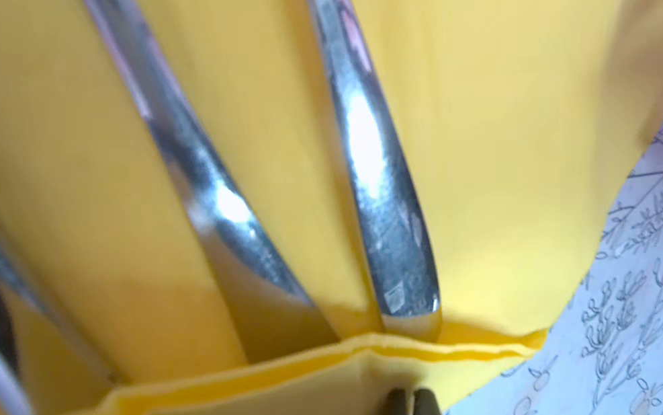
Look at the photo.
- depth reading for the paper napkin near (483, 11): 73 millimetres
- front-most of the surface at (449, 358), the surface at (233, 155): the surface at (233, 155)
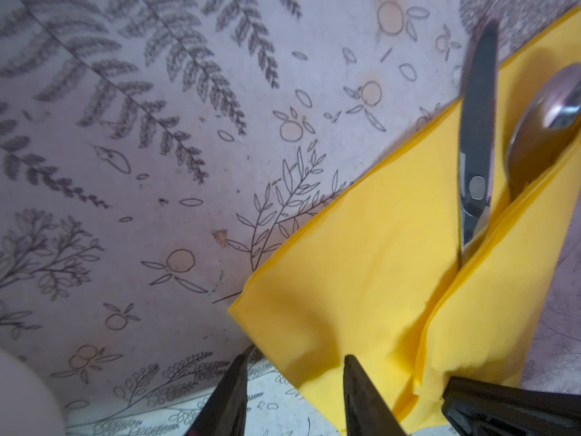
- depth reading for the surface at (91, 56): 68 millimetres
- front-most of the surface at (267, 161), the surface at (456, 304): the surface at (267, 161)
